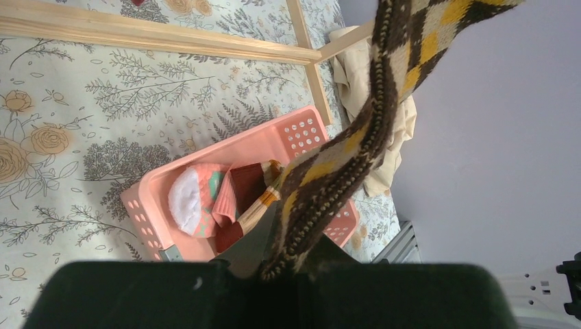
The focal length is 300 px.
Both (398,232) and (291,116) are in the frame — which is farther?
(398,232)

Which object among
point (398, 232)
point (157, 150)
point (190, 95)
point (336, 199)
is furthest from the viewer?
point (398, 232)

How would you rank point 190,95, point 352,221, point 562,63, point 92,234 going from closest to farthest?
point 92,234 < point 190,95 < point 352,221 < point 562,63

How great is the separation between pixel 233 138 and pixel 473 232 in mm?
731

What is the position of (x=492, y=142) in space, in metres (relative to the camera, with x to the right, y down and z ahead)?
(0.481, -0.061, 0.700)

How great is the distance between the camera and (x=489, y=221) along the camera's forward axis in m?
0.741

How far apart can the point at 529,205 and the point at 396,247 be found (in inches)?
12.60

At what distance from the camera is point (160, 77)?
14.22 inches

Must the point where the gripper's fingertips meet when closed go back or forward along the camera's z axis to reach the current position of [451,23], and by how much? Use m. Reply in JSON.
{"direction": "back", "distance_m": 0.044}

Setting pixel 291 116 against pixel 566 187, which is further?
pixel 566 187

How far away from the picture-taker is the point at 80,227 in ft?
0.895

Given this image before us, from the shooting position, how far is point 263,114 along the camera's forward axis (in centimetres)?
48.5

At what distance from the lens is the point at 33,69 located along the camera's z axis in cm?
26.9

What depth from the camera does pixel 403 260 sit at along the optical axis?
77.5cm

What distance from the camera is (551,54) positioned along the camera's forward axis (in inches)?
23.90

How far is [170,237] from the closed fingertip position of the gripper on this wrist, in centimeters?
14.9

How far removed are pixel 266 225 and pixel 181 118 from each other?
1.015 ft

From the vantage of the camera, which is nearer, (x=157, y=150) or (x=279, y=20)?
(x=157, y=150)

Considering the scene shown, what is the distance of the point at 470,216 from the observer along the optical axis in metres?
0.766

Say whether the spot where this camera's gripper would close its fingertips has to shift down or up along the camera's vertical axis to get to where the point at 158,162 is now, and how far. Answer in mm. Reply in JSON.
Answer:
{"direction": "up", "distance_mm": 25}

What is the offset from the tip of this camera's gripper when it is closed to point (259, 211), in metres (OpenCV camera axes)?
(-0.038, 0.035, 0.216)

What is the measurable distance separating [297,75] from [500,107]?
1.594 ft

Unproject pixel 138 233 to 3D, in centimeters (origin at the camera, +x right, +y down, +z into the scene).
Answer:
(-16.3, 6.9, 30.9)

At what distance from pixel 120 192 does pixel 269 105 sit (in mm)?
274

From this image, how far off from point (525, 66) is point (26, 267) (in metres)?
0.883

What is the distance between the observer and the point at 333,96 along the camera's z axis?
66.5 centimetres

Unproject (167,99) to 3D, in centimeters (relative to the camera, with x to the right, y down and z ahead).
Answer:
(-15.4, -8.4, 36.3)
